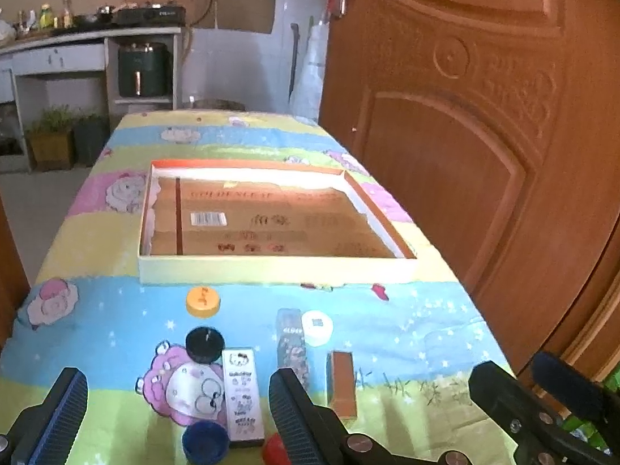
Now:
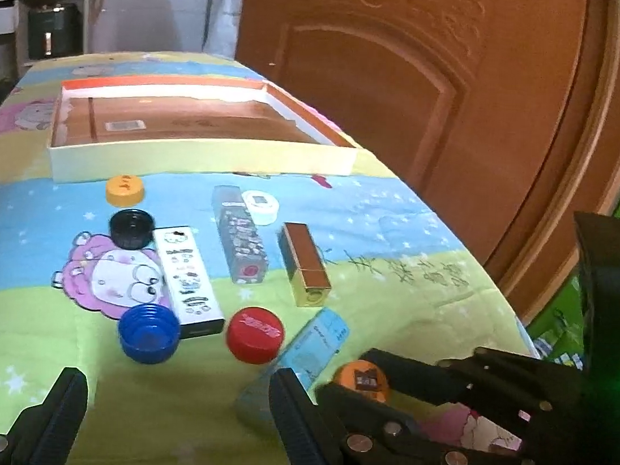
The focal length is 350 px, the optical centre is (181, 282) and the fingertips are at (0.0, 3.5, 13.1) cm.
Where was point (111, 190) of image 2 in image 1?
[190, 302]
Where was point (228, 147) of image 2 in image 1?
[297, 264]
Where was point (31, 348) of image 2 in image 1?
[114, 443]
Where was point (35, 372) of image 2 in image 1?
[115, 461]
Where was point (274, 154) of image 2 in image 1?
[339, 269]
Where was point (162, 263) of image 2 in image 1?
[225, 382]
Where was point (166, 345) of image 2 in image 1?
[217, 454]
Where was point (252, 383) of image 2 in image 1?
out of view
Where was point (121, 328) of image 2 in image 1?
[184, 436]
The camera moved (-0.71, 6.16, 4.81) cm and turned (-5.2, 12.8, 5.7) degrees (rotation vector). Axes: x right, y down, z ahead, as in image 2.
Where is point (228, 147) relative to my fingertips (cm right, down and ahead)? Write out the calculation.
In image 1: (297, 264)
Lens distortion: too large to triangulate
Estimated depth ≈ 28.1 cm
Right of the camera ≈ 4.0 cm
Down from the camera ≈ -11.5 cm
Offset = (right, down, depth) - fingertips = (4.0, -11.5, 28.1) - (0.0, 3.5, 13.1) = (4.0, -15.0, 15.0) cm
Between the fingers? no
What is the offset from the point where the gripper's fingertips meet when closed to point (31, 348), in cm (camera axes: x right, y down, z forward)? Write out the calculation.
In image 1: (114, 443)
Lens distortion: too large to triangulate
Estimated depth ≈ 16.3 cm
Right of the camera ≈ -7.5 cm
Down from the camera ≈ 3.3 cm
Offset = (right, down, depth) - fingertips = (-7.5, 3.3, 16.3) - (0.0, 3.5, 13.1) = (-7.5, -0.2, 3.2) cm
Between the fingers? no
